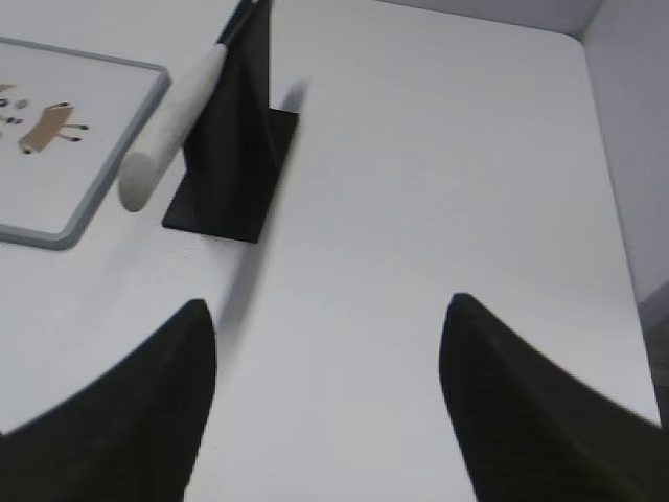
1. please estimate depth for the point at 249,151
Roughly is fine. Use a full sentence.
The estimated depth of the point at 249,151 from the camera is 423 millimeters.
2. Report the depth value at the point at 293,27. Roughly is fine. Use a full sentence.
Along the camera's viewing axis, the point at 293,27 is 581 millimeters out.
3. Where in the image can you see a stand? If something is missing from the image, reply 'unknown'.
230,145
